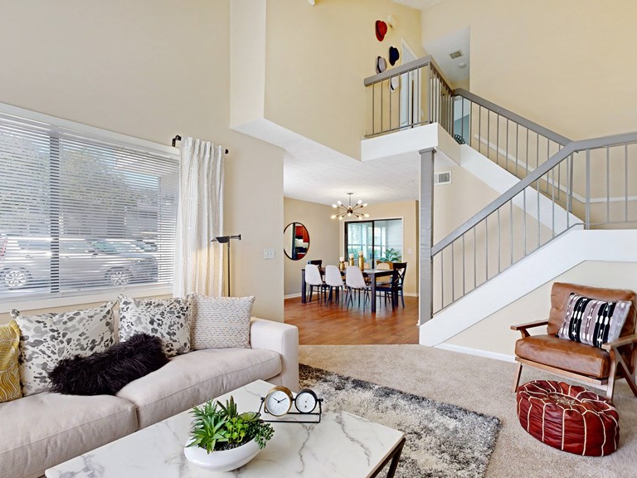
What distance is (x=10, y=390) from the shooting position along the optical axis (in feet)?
6.09

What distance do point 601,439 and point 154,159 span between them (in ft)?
12.2

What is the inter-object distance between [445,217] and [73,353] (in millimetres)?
4133

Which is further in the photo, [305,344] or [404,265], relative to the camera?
[404,265]

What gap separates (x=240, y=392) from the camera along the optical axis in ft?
6.16

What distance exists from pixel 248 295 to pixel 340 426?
2.43 m

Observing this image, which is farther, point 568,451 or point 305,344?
point 305,344

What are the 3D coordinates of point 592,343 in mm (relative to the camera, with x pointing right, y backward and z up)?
(2179, -2483, -826)

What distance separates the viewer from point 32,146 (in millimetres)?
2431

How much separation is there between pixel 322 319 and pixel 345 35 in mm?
4077

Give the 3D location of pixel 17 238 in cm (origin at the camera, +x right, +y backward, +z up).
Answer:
(-192, -237, 0)

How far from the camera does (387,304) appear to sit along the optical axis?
6711 mm

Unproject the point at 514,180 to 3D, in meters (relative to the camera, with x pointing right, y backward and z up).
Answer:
(2.42, -3.94, 0.72)

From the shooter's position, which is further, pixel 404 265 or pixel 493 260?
pixel 404 265

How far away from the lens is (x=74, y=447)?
63.0 inches

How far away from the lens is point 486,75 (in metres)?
5.23

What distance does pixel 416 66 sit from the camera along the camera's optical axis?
13.2 ft

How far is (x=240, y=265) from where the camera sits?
12.0 ft

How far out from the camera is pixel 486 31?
5246mm

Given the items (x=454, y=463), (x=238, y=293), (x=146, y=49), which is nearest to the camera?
(x=454, y=463)

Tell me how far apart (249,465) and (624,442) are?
2.21m

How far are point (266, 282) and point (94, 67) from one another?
2423 mm

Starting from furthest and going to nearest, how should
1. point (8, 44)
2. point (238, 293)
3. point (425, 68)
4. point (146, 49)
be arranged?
point (425, 68) → point (238, 293) → point (146, 49) → point (8, 44)
